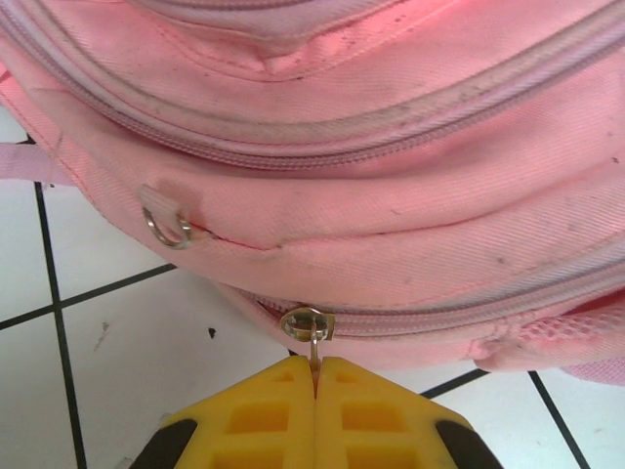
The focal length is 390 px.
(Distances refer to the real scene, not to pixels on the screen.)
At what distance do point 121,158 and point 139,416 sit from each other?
5.15 inches

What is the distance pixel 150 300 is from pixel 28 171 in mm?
104

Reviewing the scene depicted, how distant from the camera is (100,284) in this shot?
189mm

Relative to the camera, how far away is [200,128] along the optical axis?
8.4 cm

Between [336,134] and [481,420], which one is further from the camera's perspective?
[481,420]

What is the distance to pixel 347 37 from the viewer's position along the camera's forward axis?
82mm

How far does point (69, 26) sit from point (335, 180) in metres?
0.066

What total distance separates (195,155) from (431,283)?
61 millimetres

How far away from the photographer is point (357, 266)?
84 millimetres

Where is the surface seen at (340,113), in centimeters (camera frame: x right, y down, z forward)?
(0.6, -2.6, 8.3)

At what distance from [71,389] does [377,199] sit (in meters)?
0.169

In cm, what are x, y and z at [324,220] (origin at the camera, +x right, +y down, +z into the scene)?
(0.3, -0.4, 8.3)

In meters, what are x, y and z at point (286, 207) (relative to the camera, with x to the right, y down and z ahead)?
(-0.005, -0.006, 0.084)

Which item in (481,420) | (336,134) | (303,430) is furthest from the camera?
(481,420)

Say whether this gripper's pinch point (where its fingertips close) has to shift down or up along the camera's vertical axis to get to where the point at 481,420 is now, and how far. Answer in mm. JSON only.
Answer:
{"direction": "down", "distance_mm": 47}

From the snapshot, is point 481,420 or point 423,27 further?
point 481,420

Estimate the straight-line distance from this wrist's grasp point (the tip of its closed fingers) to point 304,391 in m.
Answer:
0.020

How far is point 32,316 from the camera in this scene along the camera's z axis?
183 mm

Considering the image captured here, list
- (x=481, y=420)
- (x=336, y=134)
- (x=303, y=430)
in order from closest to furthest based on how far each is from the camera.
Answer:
1. (x=303, y=430)
2. (x=336, y=134)
3. (x=481, y=420)

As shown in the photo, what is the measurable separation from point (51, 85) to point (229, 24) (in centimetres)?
4.6

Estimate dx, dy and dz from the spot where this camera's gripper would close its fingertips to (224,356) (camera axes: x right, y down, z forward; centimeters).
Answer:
(-4.1, 2.1, 8.4)

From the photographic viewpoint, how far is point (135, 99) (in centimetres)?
8.2

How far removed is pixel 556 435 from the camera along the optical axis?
0.549 ft

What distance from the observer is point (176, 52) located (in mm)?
84

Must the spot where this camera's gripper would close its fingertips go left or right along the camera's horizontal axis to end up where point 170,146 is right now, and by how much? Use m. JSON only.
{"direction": "left", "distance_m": 0.033}

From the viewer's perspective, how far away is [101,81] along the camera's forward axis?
82 mm

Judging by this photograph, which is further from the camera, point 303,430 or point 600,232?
point 600,232
